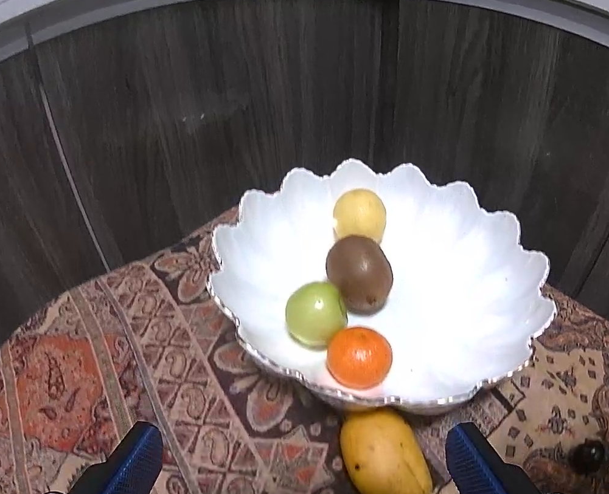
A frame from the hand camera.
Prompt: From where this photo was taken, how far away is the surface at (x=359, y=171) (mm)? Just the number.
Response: 399

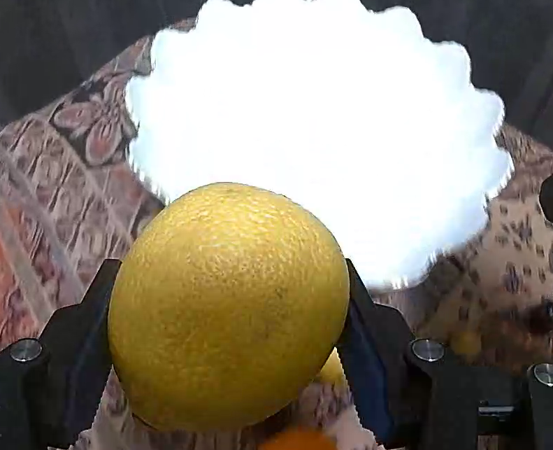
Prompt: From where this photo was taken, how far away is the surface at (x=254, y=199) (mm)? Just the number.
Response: 95

